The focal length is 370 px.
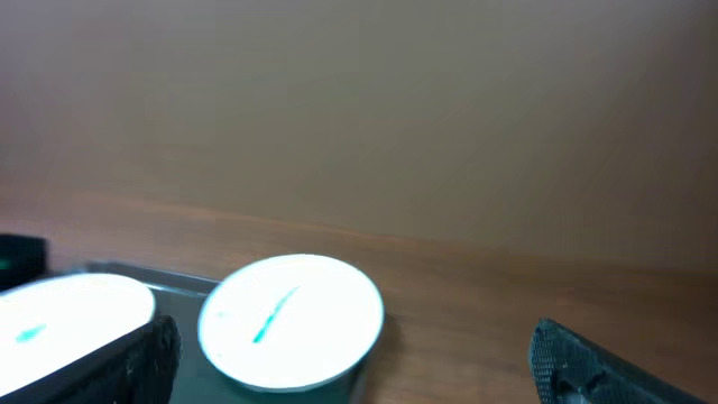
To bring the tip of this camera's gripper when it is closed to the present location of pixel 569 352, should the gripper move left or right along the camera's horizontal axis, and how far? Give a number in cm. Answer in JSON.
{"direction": "right", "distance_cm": 4.7}

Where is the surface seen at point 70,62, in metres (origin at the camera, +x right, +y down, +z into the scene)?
(-0.499, -0.241, 0.629)

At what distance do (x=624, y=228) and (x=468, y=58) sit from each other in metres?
0.356

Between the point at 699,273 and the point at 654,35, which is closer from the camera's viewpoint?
the point at 654,35

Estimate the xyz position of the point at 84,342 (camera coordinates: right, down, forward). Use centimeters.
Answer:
(-26.4, 13.9, 35.1)

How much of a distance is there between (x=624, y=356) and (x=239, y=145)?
601 millimetres

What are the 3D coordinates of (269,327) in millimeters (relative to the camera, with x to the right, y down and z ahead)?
(-89, 130, 374)

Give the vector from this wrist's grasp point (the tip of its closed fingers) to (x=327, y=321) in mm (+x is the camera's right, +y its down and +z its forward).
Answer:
(-30, 93, 289)

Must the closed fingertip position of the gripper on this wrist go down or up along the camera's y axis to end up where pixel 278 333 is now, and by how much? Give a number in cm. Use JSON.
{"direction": "down", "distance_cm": 10.0}

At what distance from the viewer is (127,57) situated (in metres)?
0.607

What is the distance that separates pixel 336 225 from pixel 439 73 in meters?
0.299

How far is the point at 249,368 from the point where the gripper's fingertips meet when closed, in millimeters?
271

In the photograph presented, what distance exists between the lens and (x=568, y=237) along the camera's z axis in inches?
22.78

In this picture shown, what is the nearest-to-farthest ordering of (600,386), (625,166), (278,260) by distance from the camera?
1. (600,386)
2. (278,260)
3. (625,166)

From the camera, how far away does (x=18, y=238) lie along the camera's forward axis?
0.469 metres

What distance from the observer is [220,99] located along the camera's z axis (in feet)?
1.980

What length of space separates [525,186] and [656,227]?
20.5 cm

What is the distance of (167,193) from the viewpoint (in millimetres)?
688

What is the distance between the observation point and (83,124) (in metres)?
0.668

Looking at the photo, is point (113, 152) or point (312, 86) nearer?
point (312, 86)

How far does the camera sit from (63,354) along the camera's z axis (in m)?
0.337

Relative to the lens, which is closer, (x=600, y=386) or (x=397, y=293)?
(x=600, y=386)

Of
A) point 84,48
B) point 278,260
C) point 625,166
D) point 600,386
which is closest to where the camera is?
point 600,386

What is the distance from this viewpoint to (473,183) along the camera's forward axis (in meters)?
0.576

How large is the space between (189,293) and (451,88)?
17.68 inches

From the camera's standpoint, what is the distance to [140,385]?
0.258 ft

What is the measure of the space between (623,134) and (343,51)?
1.374 feet
